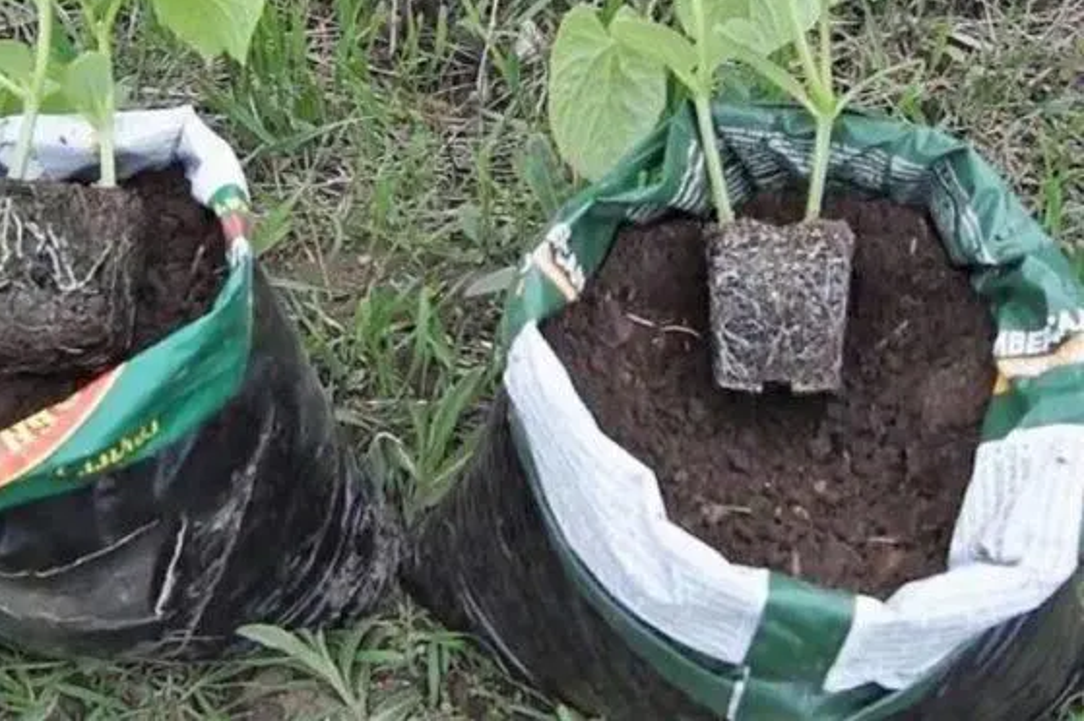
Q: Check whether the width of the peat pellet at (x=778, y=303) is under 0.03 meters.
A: no
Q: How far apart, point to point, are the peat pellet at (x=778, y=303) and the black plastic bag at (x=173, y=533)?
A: 0.3 meters
